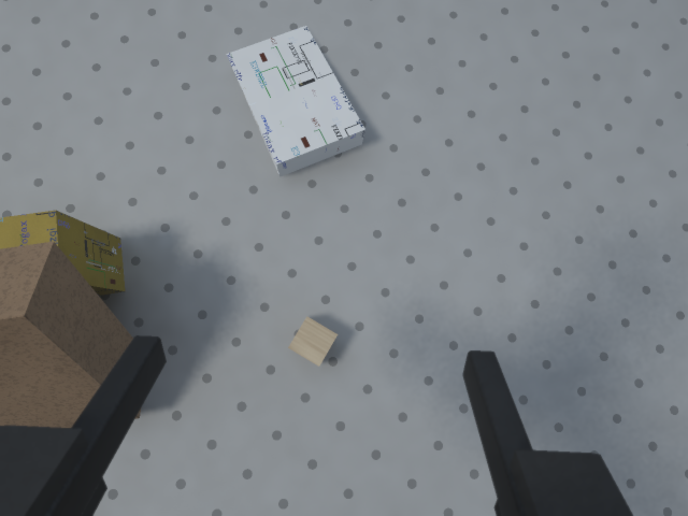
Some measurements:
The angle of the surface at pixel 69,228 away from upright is 0 deg.
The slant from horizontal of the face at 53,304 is 90 deg.
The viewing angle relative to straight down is 10 deg.
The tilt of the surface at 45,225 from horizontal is 0 deg.
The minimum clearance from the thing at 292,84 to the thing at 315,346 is 110 mm.
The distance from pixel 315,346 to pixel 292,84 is 200 mm.
